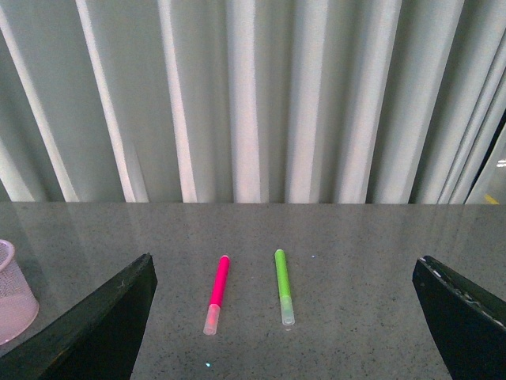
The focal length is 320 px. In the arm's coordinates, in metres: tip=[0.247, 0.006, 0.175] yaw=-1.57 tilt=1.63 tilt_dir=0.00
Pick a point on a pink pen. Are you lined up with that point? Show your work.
Pink pen: at (220, 281)
Where the gripper would land if lowered straight down: below the image
Error right in the image ≈ -0.064 m
Error up in the image ≈ 0.269 m
Image right, in the arm's axes = (cos(yaw), sin(yaw)) = (cos(-1.57), sin(-1.57)) = (0.001, -1.000)
Image up, in the arm's axes = (-sin(yaw), cos(yaw)) = (1.000, 0.001)
Move = error right * image right + error up * image up = -0.064 * (0.001, -1.000) + 0.269 * (1.000, 0.001) = (0.269, 0.064) m
Target = tip + move = (0.247, 0.006) + (0.269, 0.064) = (0.516, 0.070) m
Length of the move = sqrt(0.269^2 + 0.064^2) = 0.277 m
Lined up (within 0.02 m)? 0.277 >= 0.02, so no
